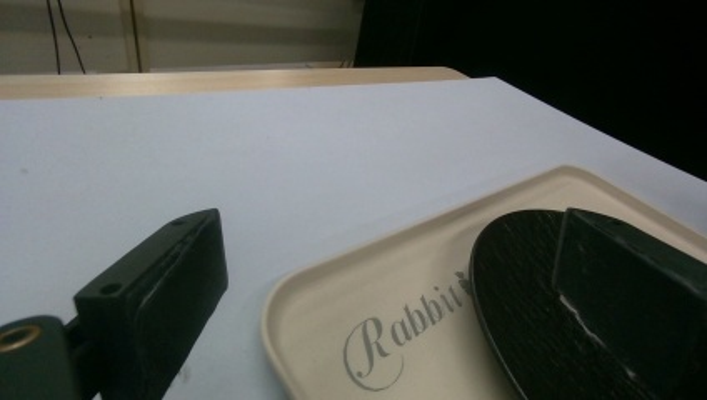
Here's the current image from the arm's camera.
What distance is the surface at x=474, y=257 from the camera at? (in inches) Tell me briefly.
The depth is 8.1 in.

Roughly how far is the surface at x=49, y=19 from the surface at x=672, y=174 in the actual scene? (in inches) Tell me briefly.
Straight line: 61.1 in.

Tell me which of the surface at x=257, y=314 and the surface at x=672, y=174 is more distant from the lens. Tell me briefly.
The surface at x=672, y=174, it's more distant.

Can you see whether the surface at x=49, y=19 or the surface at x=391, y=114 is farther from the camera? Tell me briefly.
That's the surface at x=49, y=19.

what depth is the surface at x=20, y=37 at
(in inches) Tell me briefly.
Depth: 41.8 in.

